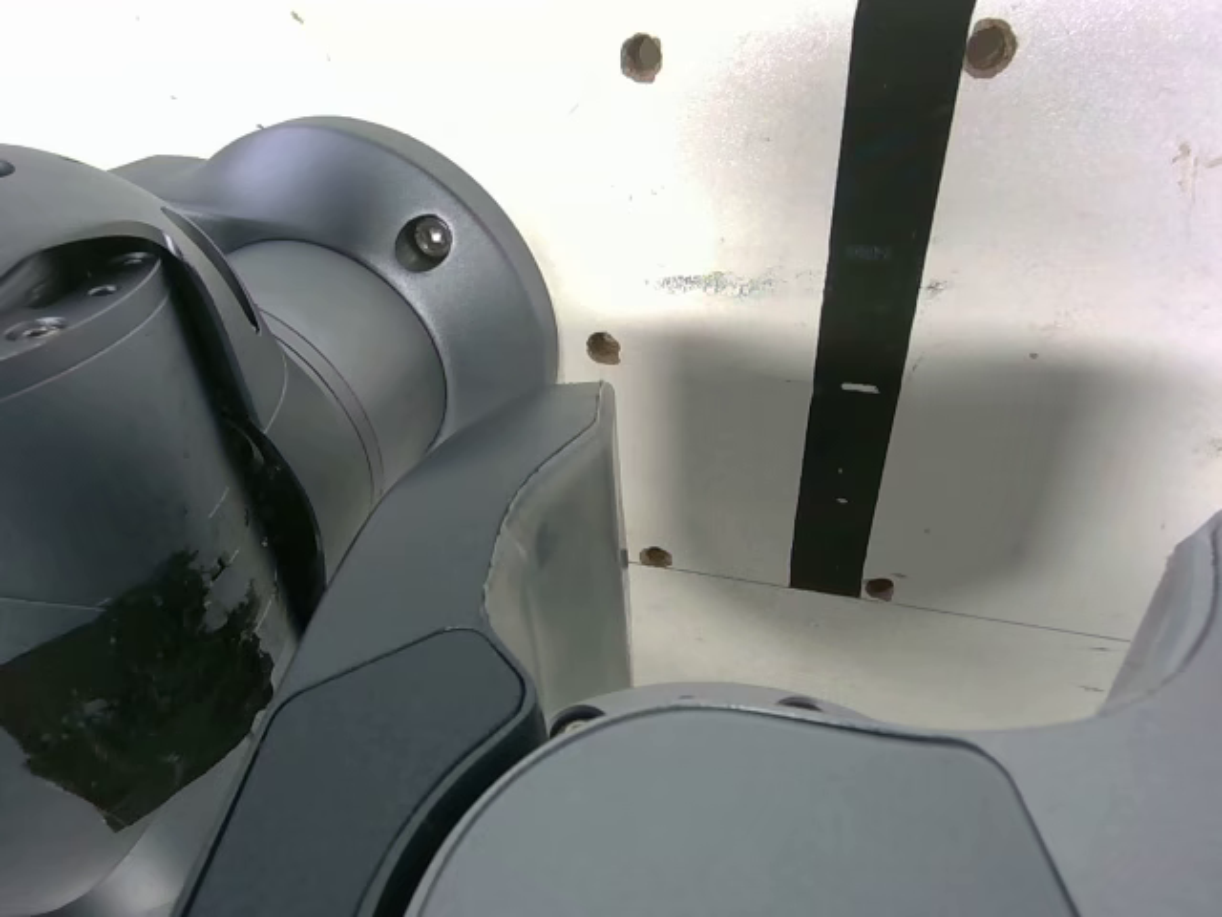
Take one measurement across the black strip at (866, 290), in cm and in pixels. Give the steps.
Real span ~ 2.0 cm
Endpoints: (825, 282), (916, 300)
Span in the image = sqrt((916 - 825)**2 + (300 - 282)**2) = 93 px
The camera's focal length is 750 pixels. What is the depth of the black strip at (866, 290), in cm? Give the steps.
Depth = focal length * real span / span in the image = 750 * 2.0 / 93 = 16.1 cm
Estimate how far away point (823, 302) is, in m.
0.168
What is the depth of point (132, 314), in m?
0.101
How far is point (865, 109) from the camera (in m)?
0.144
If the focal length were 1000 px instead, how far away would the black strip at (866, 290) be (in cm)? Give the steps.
Depth = focal length * real span / span in the image = 1000 * 2.0 / 93 = 21.5 cm
